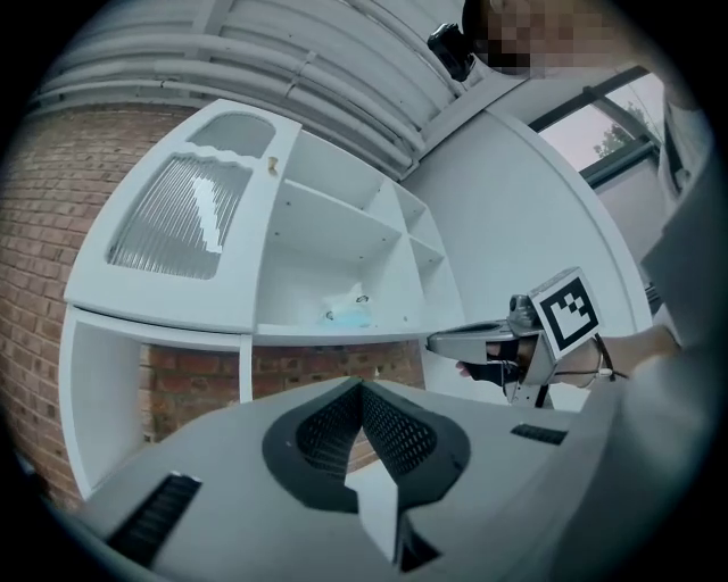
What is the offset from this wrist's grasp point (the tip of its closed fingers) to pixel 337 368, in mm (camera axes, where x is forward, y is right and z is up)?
(468, -105, -223)

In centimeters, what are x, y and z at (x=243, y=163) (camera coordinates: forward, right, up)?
(25.2, -24.0, 25.7)

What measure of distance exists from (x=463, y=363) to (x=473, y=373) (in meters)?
0.023

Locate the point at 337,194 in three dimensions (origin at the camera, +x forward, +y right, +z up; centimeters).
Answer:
(69.1, -11.9, 42.6)

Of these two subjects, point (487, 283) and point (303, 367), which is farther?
point (487, 283)

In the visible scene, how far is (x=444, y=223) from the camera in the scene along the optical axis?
3.557 feet

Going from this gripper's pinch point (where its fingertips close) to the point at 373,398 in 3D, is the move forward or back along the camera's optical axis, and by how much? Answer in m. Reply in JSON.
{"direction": "back", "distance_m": 0.020}

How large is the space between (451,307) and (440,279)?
133 mm

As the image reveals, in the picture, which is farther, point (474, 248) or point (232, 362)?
point (474, 248)

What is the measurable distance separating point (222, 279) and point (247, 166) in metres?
0.246

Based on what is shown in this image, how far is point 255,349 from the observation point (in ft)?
1.438

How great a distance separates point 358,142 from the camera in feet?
3.184

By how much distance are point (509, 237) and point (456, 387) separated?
820mm

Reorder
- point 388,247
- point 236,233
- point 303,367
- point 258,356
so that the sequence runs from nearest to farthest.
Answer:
point 236,233 < point 258,356 < point 303,367 < point 388,247

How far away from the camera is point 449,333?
0.199m

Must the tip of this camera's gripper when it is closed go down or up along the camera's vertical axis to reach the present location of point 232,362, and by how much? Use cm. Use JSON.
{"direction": "down", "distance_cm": 14.0}

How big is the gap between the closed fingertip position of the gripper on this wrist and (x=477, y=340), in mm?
122

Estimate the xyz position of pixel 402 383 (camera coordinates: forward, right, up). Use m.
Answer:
(0.741, 0.177, -0.434)

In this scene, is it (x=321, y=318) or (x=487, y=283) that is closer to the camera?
(x=321, y=318)

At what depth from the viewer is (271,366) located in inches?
17.73

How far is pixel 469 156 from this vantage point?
93.1 cm

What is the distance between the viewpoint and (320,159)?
1.747 feet

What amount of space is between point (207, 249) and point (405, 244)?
506 millimetres

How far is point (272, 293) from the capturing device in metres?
0.458

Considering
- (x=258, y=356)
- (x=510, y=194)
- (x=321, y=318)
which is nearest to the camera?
(x=321, y=318)

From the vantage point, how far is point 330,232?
1.639 ft

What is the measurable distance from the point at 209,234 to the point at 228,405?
0.439m
